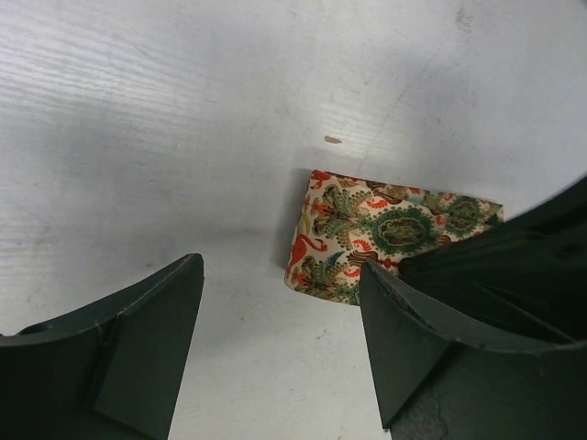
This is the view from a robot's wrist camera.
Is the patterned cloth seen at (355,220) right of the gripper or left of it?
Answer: Right!
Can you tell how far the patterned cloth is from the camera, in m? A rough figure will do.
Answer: Estimated at 0.20 metres.
